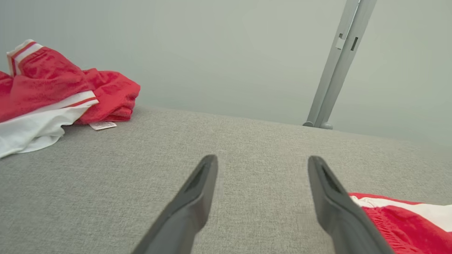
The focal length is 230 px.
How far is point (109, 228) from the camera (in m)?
0.187
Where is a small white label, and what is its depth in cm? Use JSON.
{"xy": [99, 126], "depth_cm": 30.4}
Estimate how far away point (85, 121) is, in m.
0.291
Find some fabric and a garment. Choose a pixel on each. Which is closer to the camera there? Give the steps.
Fabric: at (59, 206), depth ≈ 19.6 cm
Garment: at (8, 103), depth ≈ 23.6 cm
Compare the depths: 19.6 < 23.6
Closer: fabric
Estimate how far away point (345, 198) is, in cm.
8.2
